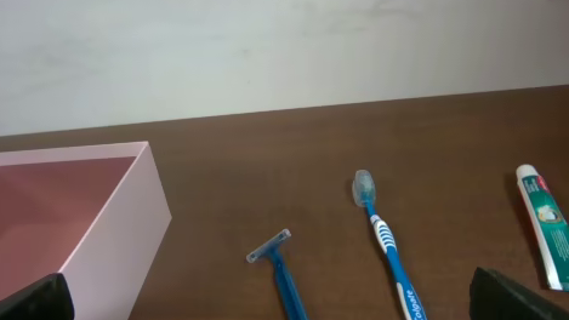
If you traced a finger across the picture starting from its right side, would it hit the blue razor at <267, 250> after the toothbrush at <364, 189>?
Answer: yes
Would the left-right distance between the toothbrush at <364, 189> and the blue razor at <267, 250> start shrinking if the toothbrush at <364, 189> rolled toward the right of the picture?
Answer: no
